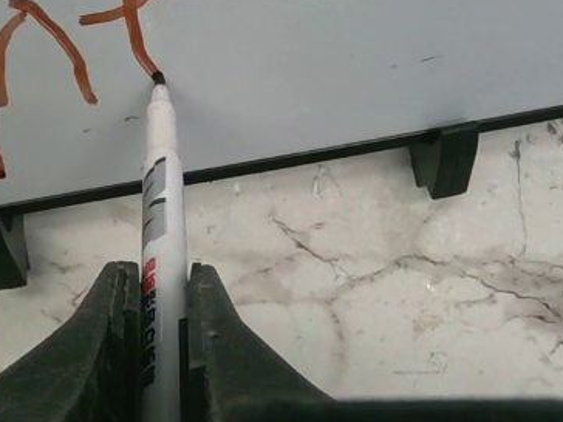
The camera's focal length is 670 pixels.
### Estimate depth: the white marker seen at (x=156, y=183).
That's 15.6 centimetres.

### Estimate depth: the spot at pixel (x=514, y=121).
That's 23.8 centimetres.

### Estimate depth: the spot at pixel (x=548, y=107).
That's 23.7 centimetres.

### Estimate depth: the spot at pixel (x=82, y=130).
That's 19.6 centimetres.

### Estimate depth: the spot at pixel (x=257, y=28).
That's 18.4 centimetres.

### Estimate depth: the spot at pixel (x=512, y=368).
That's 26.2 centimetres.

